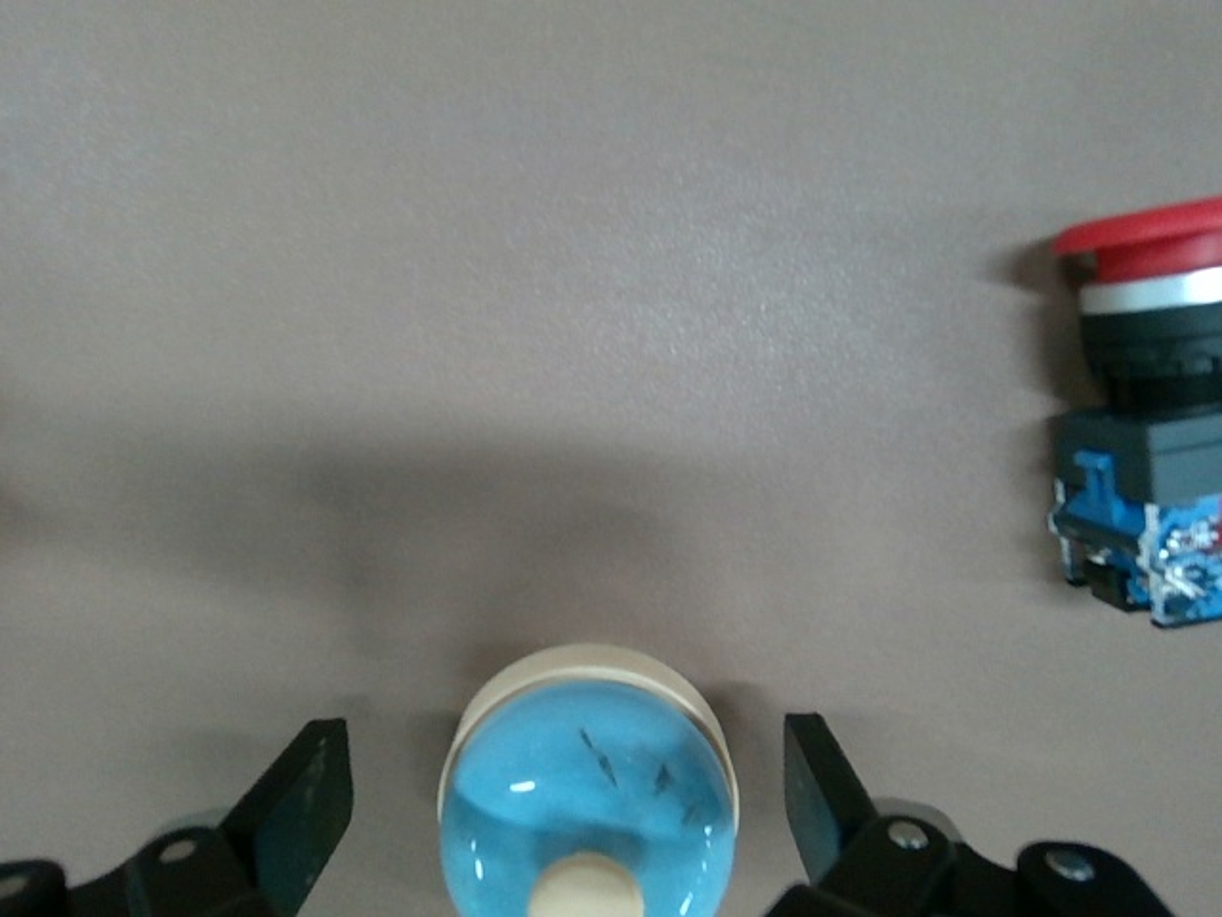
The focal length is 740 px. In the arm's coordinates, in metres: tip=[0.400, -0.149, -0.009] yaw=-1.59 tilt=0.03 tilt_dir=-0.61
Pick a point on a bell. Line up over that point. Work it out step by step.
Bell: at (589, 791)
Spot straight below the gripper: (566, 730)
Gap right in the image ≈ 0.005 m
Gap up in the image ≈ 0.004 m
Image right, in the arm's axes = (cos(yaw), sin(yaw)) = (cos(-1.59), sin(-1.59)) = (-0.019, -1.000)
Image up, in the arm's axes = (-sin(yaw), cos(yaw)) = (1.000, -0.019)
Move = gap right × image right + gap up × image up = 0.005 × (-0.019, -1.000) + 0.004 × (1.000, -0.019) = (0.004, -0.005) m
Target = tip + move = (0.400, -0.149) + (0.004, -0.005) = (0.404, -0.154) m
Length of the move = √(0.004² + (-0.005)²) = 0.006 m
Lined up before moving (within 0.02 m)? 0.006 < 0.02, so yes
